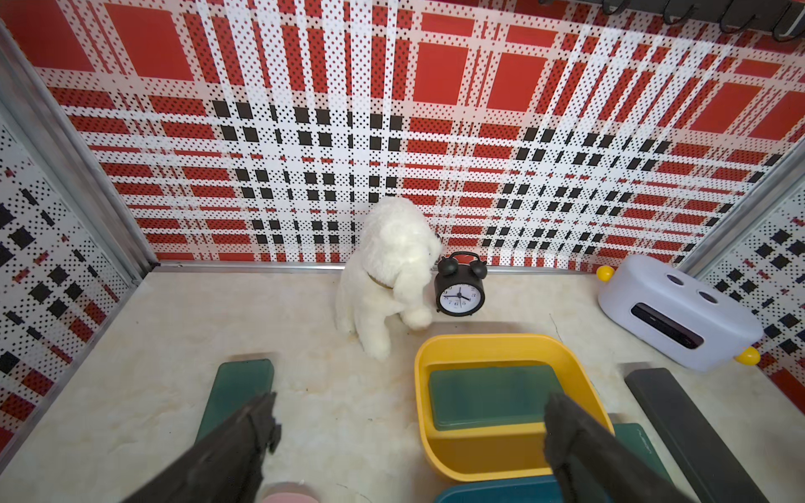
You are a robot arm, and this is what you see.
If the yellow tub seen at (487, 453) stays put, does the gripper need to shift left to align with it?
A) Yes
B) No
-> B)
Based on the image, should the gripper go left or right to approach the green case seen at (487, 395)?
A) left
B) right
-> B)
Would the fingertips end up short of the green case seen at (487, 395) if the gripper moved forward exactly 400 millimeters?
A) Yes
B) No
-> B)
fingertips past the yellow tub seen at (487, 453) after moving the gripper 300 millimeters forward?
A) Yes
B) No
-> A)
